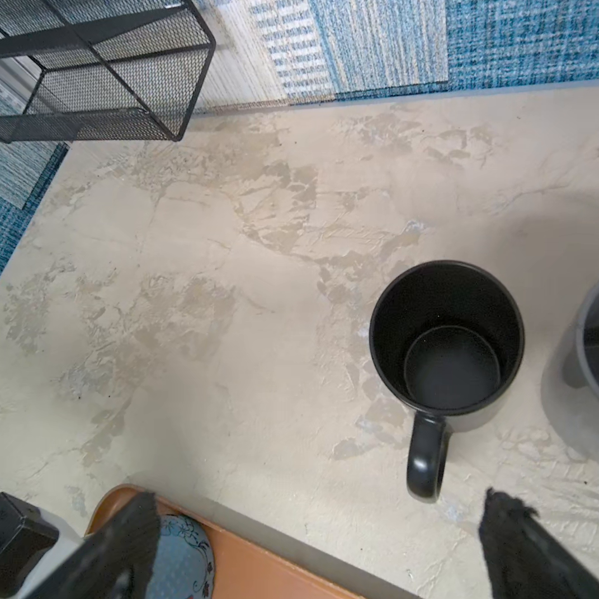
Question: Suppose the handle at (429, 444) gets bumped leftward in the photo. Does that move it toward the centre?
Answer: Yes.

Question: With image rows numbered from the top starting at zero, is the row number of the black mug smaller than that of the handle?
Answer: Yes.

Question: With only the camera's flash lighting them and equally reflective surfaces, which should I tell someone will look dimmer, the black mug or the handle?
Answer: The black mug.

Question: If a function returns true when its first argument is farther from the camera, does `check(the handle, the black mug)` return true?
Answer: No.

